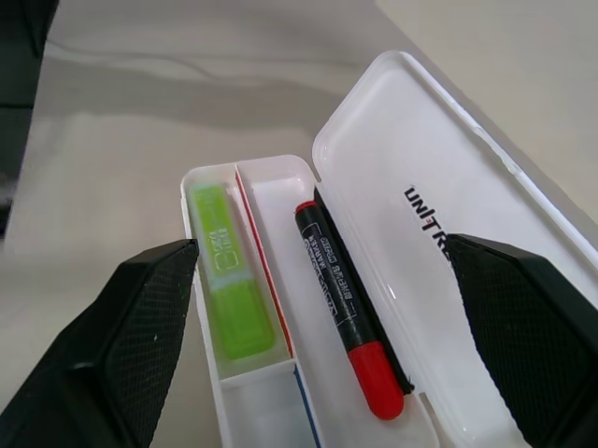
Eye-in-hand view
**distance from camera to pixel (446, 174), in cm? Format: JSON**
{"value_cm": 17}

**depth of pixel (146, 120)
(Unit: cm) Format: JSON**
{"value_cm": 28}

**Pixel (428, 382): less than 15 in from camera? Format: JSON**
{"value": true}

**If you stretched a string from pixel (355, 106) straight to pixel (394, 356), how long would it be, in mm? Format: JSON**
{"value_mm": 139}

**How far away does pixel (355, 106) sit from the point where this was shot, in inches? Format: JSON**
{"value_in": 9}

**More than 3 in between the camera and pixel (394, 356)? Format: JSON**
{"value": true}

